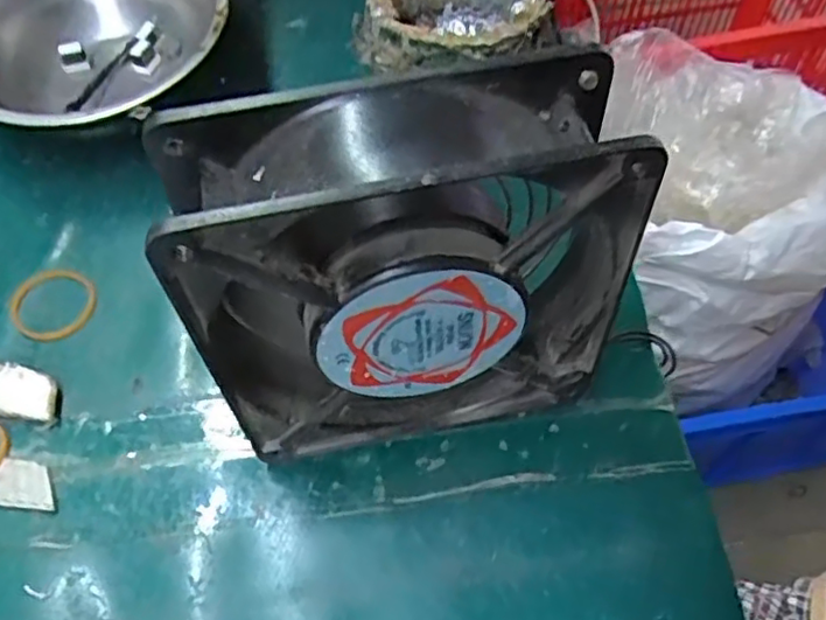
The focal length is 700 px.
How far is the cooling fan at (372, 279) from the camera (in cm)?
21.1
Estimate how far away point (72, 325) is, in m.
0.281
